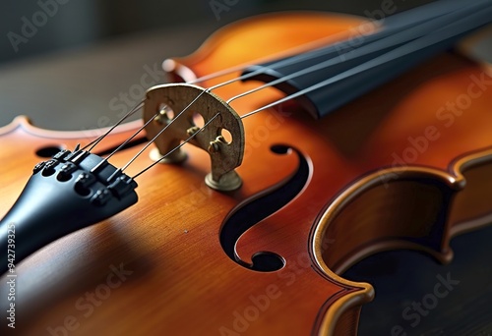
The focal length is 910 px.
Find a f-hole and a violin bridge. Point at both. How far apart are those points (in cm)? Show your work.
F-hole: at (263, 212), depth ≈ 30.8 cm
Violin bridge: at (188, 127), depth ≈ 30.9 cm
Difference across the image ≈ 3.8 cm
Depth difference = 30.9 − 30.8 = 0.1 cm
Distance = √(difference across the image² + depth difference²) = √(3.8² + 0.1²) = 3.8 cm
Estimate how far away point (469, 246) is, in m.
0.363
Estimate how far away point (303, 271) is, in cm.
28.2
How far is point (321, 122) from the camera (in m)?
0.357
